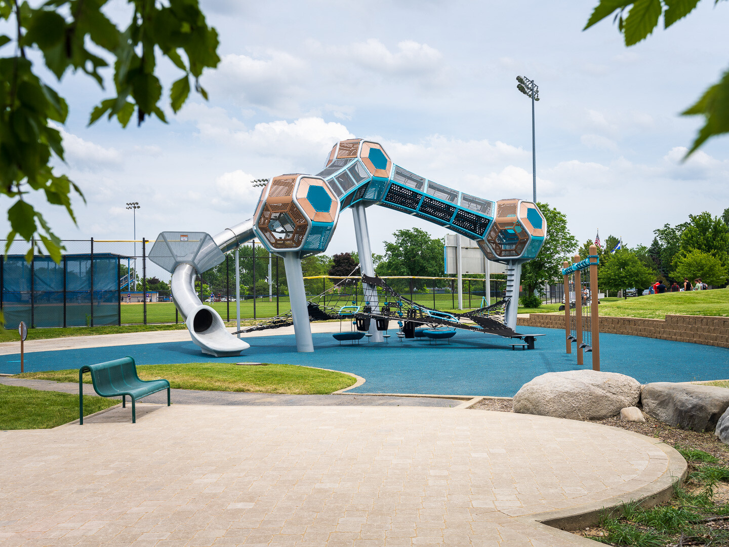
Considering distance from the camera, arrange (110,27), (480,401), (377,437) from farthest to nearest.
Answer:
(480,401)
(377,437)
(110,27)

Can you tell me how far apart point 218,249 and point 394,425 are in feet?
55.2

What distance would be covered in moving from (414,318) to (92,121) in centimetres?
2065

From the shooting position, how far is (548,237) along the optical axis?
46.1 metres

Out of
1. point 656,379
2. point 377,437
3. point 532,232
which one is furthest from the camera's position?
point 532,232

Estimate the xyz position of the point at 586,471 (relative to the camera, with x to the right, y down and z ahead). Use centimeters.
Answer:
(212, 189, 556)

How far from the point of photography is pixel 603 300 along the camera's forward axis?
4451cm

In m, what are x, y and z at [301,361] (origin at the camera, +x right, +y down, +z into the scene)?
(-1.86, 2.61, 17.09)

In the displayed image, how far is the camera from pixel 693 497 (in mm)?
4929

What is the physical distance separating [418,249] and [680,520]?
72.6 metres

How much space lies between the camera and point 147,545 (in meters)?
3.99

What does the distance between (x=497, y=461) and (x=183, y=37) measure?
5.55 m

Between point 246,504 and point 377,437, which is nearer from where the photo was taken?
point 246,504

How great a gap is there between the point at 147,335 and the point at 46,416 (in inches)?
772

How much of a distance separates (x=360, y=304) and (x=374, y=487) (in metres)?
26.7

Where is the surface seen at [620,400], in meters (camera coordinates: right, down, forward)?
(3.61, 1.80, 8.22)

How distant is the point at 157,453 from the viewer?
6.44 m

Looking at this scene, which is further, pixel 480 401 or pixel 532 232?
pixel 532 232

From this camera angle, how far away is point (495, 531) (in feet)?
13.6

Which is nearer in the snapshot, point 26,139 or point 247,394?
point 26,139

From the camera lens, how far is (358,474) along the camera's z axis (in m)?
5.57

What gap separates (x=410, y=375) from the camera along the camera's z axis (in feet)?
44.1

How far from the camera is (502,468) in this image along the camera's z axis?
18.7ft
